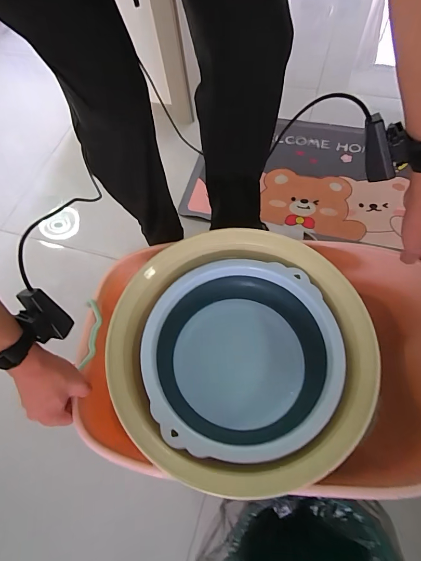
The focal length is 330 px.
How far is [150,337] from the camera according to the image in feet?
1.614

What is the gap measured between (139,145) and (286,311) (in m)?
0.351

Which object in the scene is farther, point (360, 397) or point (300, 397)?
point (300, 397)

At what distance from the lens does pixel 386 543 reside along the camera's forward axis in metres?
0.416

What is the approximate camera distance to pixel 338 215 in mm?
899

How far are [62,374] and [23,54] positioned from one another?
179.9 centimetres

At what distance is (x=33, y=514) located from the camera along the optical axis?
0.758 m

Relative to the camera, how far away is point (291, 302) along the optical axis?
55.0 cm

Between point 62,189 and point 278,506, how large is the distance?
1091 millimetres

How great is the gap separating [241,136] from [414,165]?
0.265m

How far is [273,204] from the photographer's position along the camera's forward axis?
3.075ft

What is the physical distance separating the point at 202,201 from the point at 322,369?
645 mm

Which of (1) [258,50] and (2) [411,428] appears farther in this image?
(2) [411,428]

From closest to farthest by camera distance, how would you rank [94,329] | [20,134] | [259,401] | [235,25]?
1. [235,25]
2. [94,329]
3. [259,401]
4. [20,134]

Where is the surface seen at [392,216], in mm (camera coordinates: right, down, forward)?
(490, -171, 885)

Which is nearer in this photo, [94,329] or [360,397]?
[360,397]

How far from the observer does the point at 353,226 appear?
880 mm

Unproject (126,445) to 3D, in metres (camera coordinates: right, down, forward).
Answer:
(-0.116, 0.226, 0.452)

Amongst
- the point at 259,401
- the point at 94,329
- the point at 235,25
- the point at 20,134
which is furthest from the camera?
the point at 20,134

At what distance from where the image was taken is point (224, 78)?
1.513 ft

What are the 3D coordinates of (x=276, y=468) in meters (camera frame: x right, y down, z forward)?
(0.083, 0.237, 0.414)

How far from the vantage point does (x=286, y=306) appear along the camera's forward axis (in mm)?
558

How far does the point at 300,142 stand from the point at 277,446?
0.894 m
